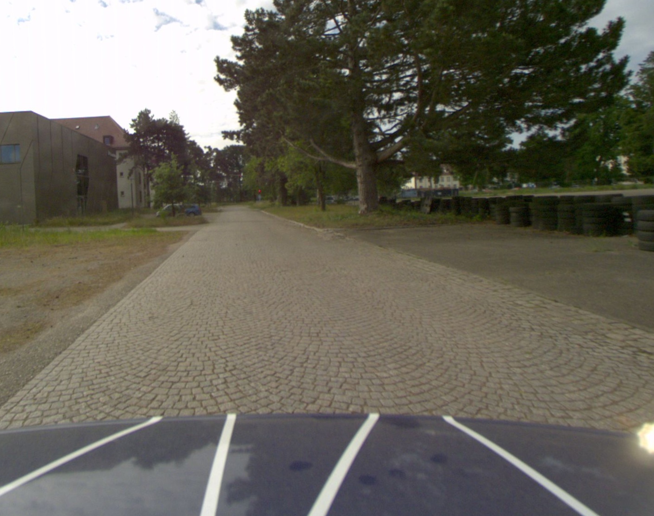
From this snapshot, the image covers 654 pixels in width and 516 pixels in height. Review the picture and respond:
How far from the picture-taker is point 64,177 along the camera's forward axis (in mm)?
37395

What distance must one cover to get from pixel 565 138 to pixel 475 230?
6.65 metres

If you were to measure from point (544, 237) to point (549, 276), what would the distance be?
678cm

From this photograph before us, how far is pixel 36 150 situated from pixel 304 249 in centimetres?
3177

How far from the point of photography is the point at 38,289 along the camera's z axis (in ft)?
25.2

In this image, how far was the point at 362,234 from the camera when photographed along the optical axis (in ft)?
54.8

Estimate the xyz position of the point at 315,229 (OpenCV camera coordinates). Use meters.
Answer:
(-0.71, -1.39, 20.39)

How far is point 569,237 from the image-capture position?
46.9ft

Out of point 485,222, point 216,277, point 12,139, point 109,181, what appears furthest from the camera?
point 109,181

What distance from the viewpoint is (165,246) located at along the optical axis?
15541mm

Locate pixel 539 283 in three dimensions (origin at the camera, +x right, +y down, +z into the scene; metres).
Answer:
(3.38, 0.36, 8.13)

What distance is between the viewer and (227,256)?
12.1 metres

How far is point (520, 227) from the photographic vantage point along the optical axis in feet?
58.3

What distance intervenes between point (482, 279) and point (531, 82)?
16.4 metres

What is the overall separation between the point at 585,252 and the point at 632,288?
143 inches

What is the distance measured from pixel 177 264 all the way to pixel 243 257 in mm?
2092

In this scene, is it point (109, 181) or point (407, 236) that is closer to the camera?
point (407, 236)

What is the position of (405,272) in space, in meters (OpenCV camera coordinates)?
(1.52, 0.26, 9.57)

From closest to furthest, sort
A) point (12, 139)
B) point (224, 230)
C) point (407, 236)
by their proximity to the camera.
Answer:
point (407, 236), point (224, 230), point (12, 139)

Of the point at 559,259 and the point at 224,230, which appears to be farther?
the point at 224,230

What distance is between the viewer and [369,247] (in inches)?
544

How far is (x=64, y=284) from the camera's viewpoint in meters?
8.13

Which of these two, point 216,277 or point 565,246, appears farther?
point 565,246
